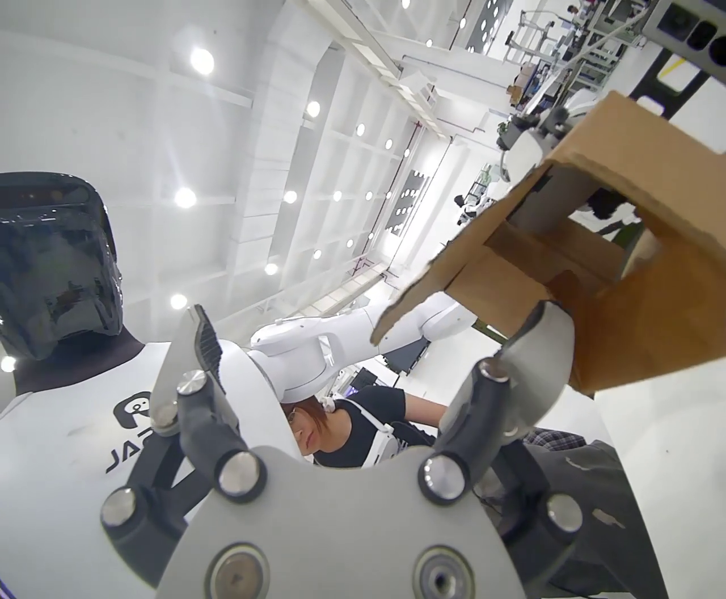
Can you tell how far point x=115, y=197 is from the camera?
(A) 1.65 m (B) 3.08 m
B

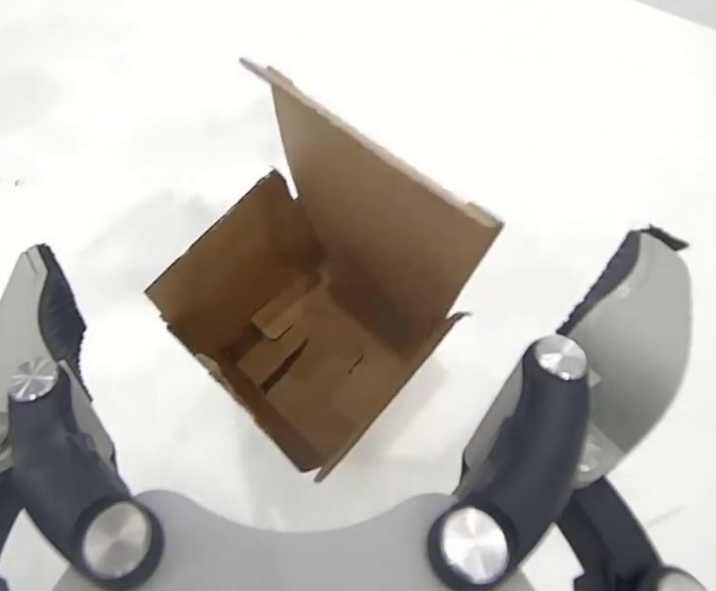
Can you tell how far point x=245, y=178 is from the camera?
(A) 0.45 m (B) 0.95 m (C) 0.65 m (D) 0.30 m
D

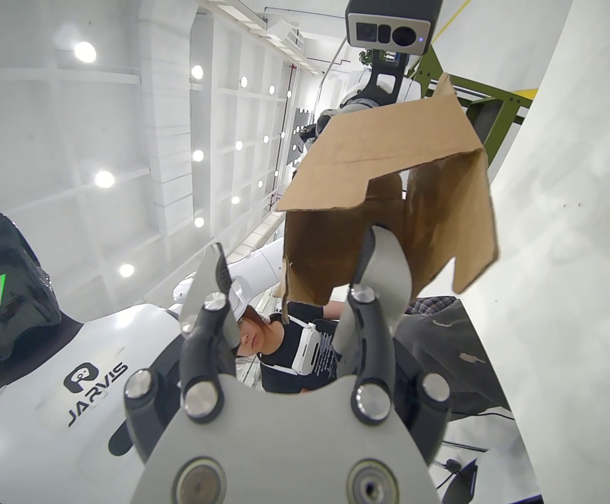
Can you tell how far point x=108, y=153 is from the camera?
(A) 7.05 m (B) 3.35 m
B

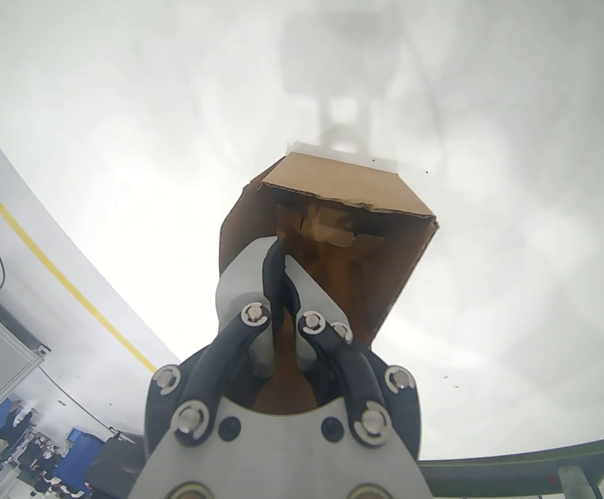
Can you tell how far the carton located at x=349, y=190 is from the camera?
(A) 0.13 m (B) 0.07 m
A

